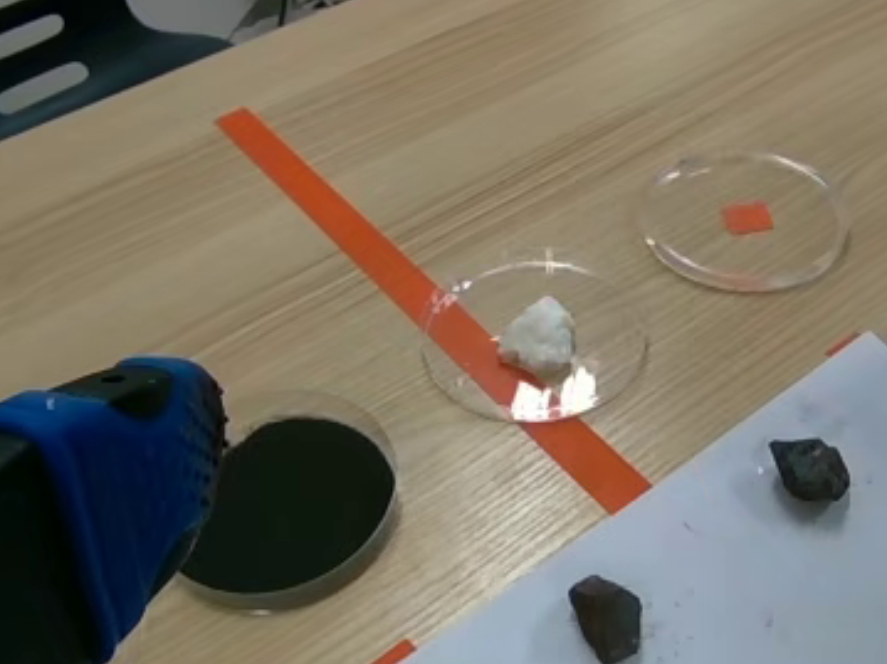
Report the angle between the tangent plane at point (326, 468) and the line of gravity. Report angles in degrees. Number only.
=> 87
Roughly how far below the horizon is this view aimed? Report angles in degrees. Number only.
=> 45
